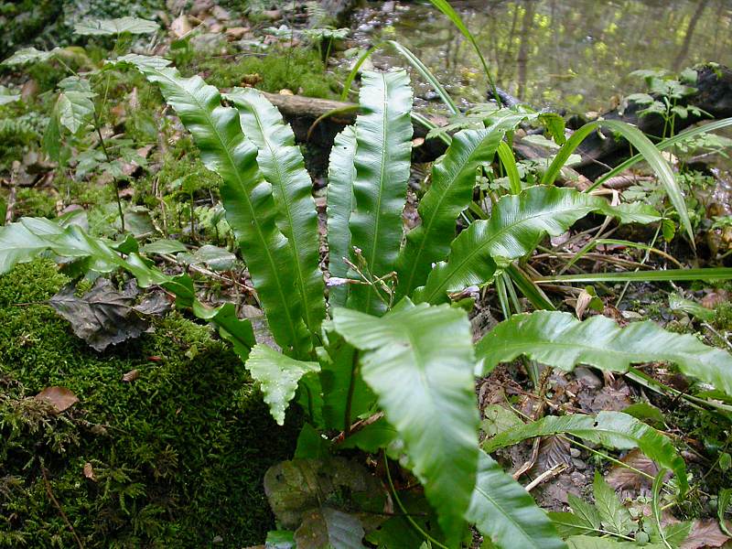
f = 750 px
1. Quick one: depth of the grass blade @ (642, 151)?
The depth is 34.6 in.
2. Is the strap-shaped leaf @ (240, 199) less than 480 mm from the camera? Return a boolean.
false
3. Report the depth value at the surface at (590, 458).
33.6 in.
